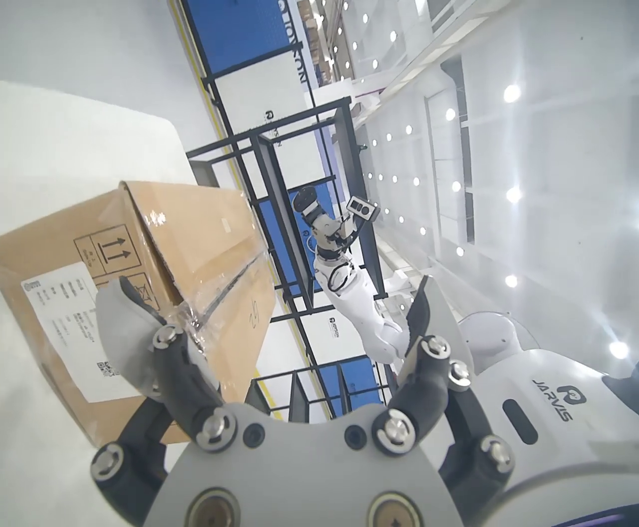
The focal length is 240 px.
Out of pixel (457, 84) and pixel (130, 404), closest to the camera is pixel (130, 404).
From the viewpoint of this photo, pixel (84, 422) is 22 centimetres away.
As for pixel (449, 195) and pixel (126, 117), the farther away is pixel (449, 195).
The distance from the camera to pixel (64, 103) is 28 centimetres.
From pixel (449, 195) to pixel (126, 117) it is 510 centimetres.
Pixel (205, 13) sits 235 centimetres from the camera.
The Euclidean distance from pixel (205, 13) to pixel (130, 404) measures 369 centimetres.
